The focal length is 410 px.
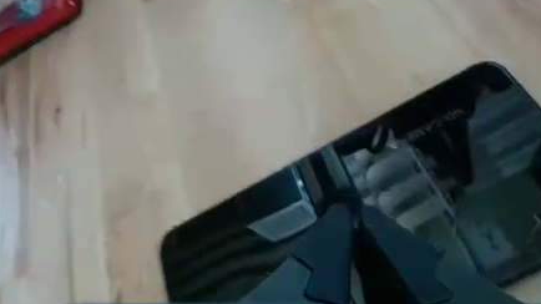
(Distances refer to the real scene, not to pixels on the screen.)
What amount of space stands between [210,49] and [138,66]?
5.1 cm

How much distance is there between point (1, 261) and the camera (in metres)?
0.226

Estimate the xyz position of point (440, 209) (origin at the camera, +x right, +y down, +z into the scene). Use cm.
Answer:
(6.1, 2.1, 13.8)

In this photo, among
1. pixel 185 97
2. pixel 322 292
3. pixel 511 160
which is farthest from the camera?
pixel 185 97

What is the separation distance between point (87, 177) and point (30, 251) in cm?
4.5

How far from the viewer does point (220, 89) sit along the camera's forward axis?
22.2 cm

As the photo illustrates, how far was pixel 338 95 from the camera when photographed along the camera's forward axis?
18.7 cm

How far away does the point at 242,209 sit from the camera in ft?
0.573

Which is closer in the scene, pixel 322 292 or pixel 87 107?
pixel 322 292

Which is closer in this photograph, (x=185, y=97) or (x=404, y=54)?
(x=404, y=54)

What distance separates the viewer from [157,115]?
233 millimetres

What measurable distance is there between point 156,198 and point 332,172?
9.0 centimetres

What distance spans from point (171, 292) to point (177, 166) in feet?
0.206

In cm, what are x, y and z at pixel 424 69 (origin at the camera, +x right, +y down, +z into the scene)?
(6.9, -3.7, 17.3)

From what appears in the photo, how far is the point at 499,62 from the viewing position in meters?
0.159

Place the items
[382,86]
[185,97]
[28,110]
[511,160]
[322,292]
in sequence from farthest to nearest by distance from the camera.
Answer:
[28,110]
[185,97]
[382,86]
[511,160]
[322,292]

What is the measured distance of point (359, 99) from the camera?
0.181m

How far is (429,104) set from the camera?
159mm

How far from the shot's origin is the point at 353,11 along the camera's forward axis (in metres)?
0.209

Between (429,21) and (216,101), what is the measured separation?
115mm

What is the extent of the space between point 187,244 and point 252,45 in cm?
11.4

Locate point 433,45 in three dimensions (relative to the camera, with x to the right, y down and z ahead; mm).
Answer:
(74, -49, 177)
